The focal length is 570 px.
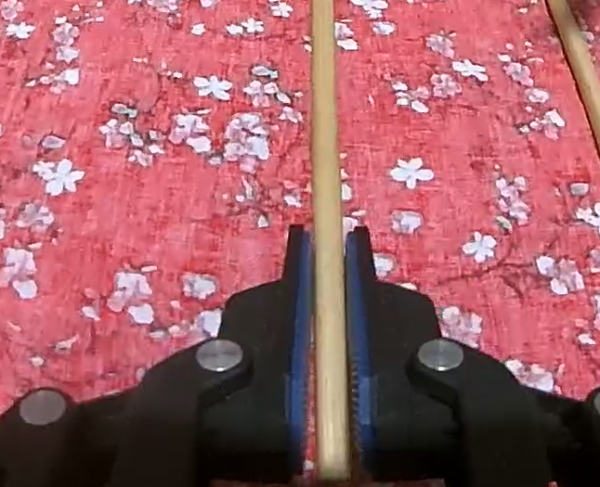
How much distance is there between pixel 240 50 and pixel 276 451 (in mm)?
127

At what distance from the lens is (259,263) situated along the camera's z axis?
0.438 ft

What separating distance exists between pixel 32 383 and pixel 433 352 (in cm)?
8.7

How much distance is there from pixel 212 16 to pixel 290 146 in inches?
2.17

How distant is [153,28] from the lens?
163 millimetres

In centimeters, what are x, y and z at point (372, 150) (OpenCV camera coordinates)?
(1.9, -2.5, 15.0)

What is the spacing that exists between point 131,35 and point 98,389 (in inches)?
4.14

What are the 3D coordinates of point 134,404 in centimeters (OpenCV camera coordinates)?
(-2.1, 2.2, 7.0)

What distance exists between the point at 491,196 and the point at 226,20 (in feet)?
0.316

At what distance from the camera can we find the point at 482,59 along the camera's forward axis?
168 millimetres

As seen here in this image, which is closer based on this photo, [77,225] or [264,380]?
[264,380]

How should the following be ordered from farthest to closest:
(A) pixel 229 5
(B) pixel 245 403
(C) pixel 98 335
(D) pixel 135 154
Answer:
1. (A) pixel 229 5
2. (D) pixel 135 154
3. (C) pixel 98 335
4. (B) pixel 245 403

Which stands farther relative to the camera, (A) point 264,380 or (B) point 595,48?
(B) point 595,48

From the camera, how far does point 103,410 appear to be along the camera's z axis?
0.074m

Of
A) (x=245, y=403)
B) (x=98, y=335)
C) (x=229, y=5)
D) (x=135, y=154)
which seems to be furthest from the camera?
(x=229, y=5)

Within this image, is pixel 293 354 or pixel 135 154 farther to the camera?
pixel 135 154

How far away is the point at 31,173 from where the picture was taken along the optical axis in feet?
0.452

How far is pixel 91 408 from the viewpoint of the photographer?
0.074 metres

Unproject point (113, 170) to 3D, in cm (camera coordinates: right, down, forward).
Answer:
(-4.8, -1.7, 14.1)

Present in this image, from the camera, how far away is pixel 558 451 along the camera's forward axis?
68 millimetres

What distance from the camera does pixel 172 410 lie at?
70 mm

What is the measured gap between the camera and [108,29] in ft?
0.532

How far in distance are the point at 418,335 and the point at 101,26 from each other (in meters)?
0.137
